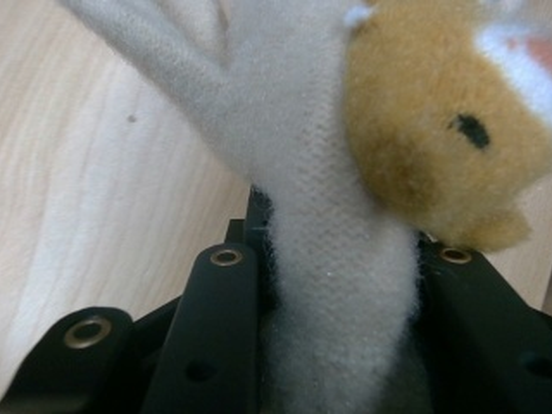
| camera range to the spot at pixel 263,190 | 3.2in. |
| farther item, the spot at pixel 542,187 vs the spot at pixel 401,119 | The spot at pixel 542,187. |
| the spot at pixel 357,90 depth (from camera) | 2.7in. |
